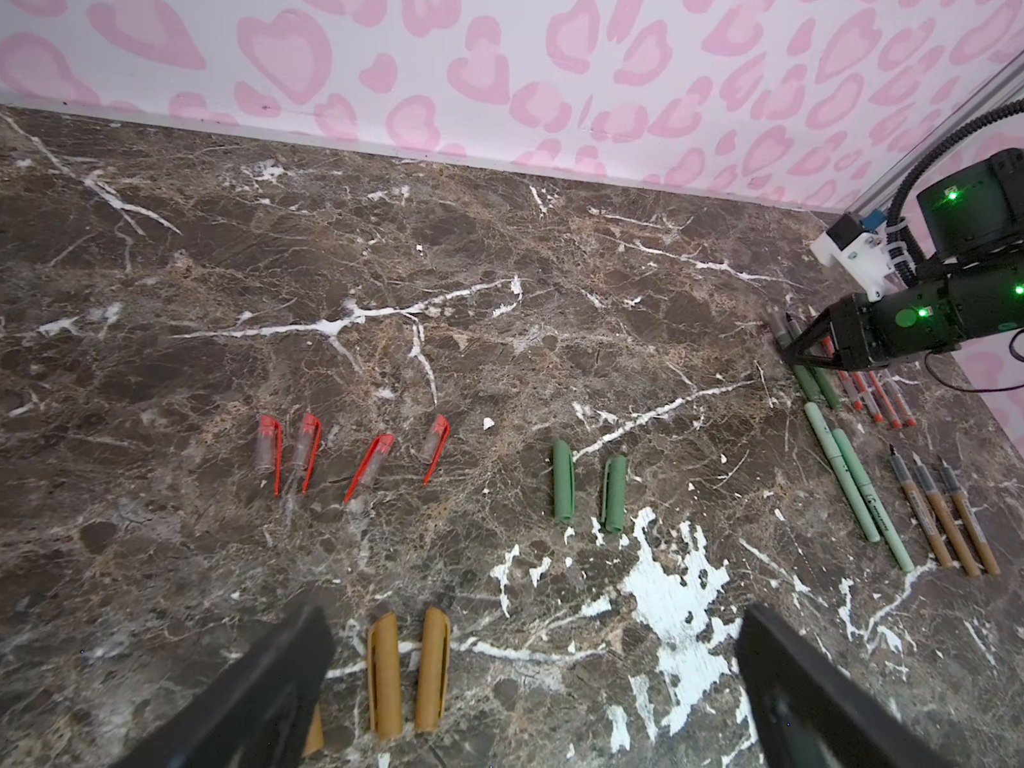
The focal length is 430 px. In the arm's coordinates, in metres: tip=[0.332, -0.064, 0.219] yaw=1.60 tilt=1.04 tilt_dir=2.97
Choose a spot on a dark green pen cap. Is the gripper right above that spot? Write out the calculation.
Dark green pen cap: pixel (564, 468)
Spot straight below the gripper: (414, 650)
Error right in the image ≈ 0.100 m
Error up in the image ≈ 0.116 m
Image right, in the arm's axes = (cos(yaw), sin(yaw)) = (cos(1.60), sin(1.60)) = (-0.029, 1.000)
Image up, in the arm's axes = (-sin(yaw), cos(yaw)) = (-1.000, -0.029)
Move = error right * image right + error up * image up = 0.100 * (-0.029, 1.000) + 0.116 * (-1.000, -0.029) = (-0.119, 0.097) m
Target = tip + move = (0.332, -0.064) + (-0.119, 0.097) = (0.213, 0.033) m
Distance to move = sqrt((-0.119)^2 + 0.097^2) = 0.154 m
Lined up (within 0.02 m)? 0.154 >= 0.02, so no
